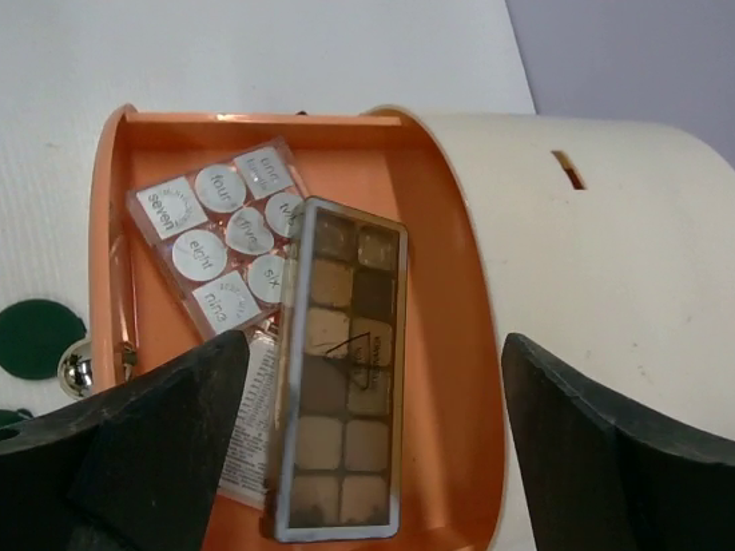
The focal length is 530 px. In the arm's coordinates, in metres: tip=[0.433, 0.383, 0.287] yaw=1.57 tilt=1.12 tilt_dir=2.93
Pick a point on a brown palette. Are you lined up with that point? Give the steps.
Brown palette: pixel (342, 376)
Spot straight below the gripper: (324, 354)
Error right in the image ~ 0.008 m
Error up in the image ~ -0.007 m
Image right, in the arm's axes = (cos(yaw), sin(yaw)) = (cos(1.57), sin(1.57)) = (0.001, 1.000)
Image up, in the arm's axes = (-sin(yaw), cos(yaw)) = (-1.000, 0.001)
Move = error right * image right + error up * image up = 0.008 * (0.001, 1.000) + (-0.007) * (-1.000, 0.001) = (0.007, 0.008) m
New position = tip + move = (0.433, 0.383) + (0.007, 0.008) = (0.440, 0.391) m
Length of the move = sqrt(0.007**2 + 0.008**2) = 0.011 m
Lined up (within 0.02 m)? 0.011 < 0.02, so yes
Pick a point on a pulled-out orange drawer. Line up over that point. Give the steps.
Pulled-out orange drawer: pixel (461, 363)
Spot straight below the gripper: (324, 354)
Error right in the image ~ 0.075 m
Error up in the image ~ 0.000 m
Image right, in the arm's axes = (cos(yaw), sin(yaw)) = (cos(1.57), sin(1.57)) = (0.001, 1.000)
Image up, in the arm's axes = (-sin(yaw), cos(yaw)) = (-1.000, 0.001)
Move = error right * image right + error up * image up = 0.075 * (0.001, 1.000) + 0.000 * (-1.000, 0.001) = (0.000, 0.075) m
New position = tip + move = (0.433, 0.383) + (0.000, 0.075) = (0.433, 0.458) m
Length of the move = sqrt(0.000**2 + 0.075**2) = 0.075 m
Lined up already (within 0.02 m)? 0.075 >= 0.02, so no
